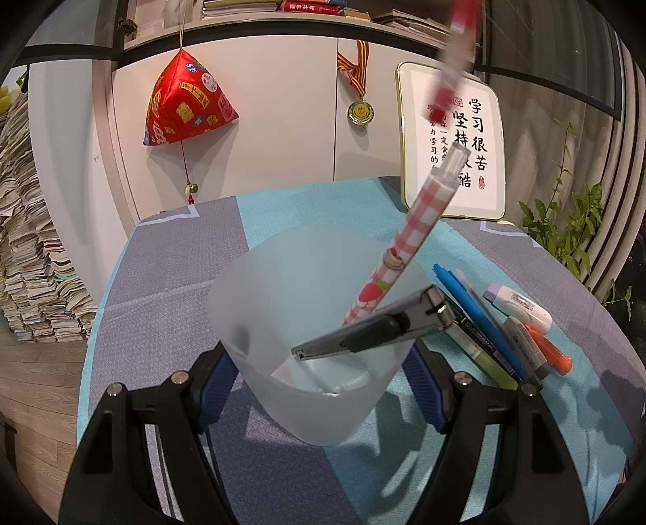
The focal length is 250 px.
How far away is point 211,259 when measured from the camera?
23.8cm

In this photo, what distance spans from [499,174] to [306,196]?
31.7 cm

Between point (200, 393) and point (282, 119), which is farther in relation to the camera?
point (282, 119)

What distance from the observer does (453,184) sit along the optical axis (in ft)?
0.202

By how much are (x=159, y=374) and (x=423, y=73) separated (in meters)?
0.468

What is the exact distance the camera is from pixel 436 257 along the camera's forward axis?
25.0 centimetres

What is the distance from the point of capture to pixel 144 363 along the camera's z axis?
13.8cm

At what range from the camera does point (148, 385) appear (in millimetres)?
125

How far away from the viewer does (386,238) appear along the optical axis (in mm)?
275

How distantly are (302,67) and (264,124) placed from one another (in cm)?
16.0

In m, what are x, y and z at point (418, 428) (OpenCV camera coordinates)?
(0.057, 0.099, 0.117)

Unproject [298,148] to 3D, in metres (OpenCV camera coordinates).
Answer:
(-0.062, -0.271, 0.539)

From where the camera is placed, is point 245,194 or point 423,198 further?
point 245,194

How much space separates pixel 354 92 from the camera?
0.488 metres

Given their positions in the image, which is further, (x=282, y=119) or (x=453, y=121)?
(x=282, y=119)

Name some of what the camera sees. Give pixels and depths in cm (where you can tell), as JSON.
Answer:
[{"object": "framed calligraphy board", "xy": [484, 133], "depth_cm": 29.1}, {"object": "green highlighter", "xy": [492, 368], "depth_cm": 13.9}, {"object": "frosted translucent cup", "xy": [282, 291], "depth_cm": 11.6}, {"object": "blue pen", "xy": [468, 302], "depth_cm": 19.1}, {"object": "orange highlighter", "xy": [553, 351]}, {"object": "medal", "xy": [361, 110], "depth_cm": 51.1}]

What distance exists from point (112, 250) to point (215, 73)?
47.5 cm

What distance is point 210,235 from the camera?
10.74 inches
